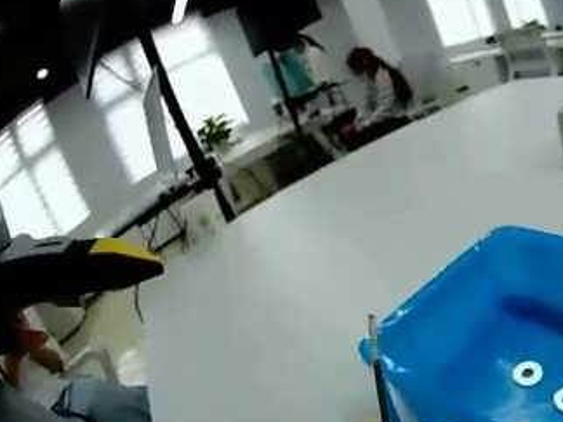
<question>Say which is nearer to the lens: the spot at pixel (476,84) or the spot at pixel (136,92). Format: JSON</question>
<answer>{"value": "spot at pixel (476,84)"}</answer>
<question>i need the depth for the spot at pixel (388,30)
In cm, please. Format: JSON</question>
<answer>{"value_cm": 355}</answer>
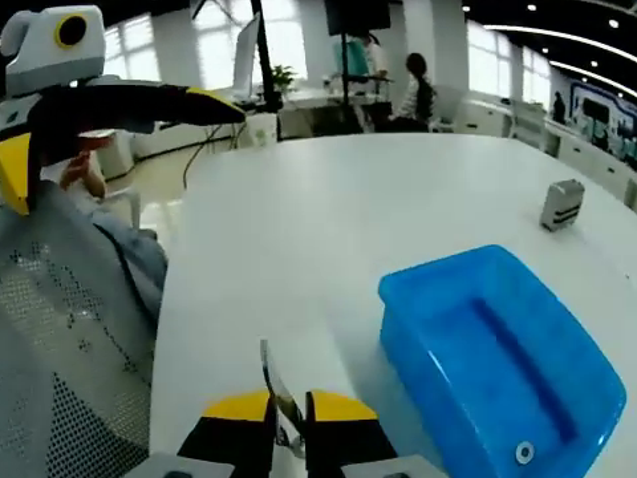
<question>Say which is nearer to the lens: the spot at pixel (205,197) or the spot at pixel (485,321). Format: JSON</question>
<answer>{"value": "spot at pixel (485,321)"}</answer>
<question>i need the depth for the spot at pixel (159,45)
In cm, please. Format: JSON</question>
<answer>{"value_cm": 287}</answer>
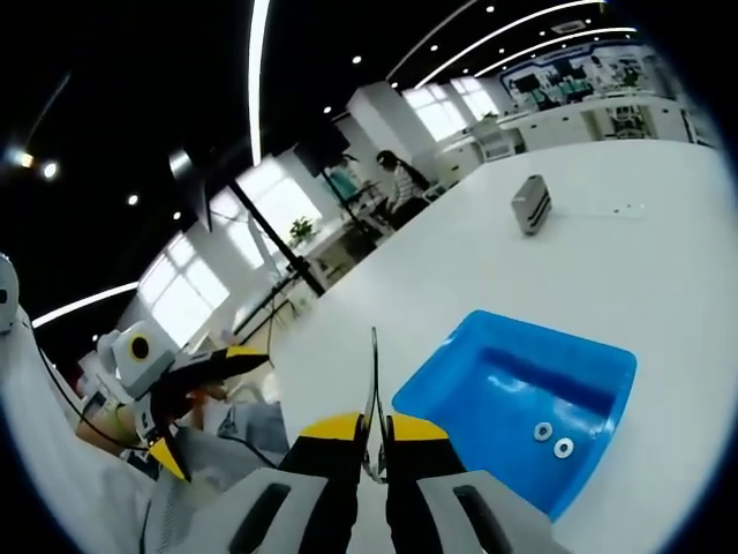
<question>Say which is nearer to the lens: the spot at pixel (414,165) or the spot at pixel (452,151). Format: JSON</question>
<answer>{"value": "spot at pixel (414,165)"}</answer>
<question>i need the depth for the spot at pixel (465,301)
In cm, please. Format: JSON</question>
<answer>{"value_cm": 33}</answer>
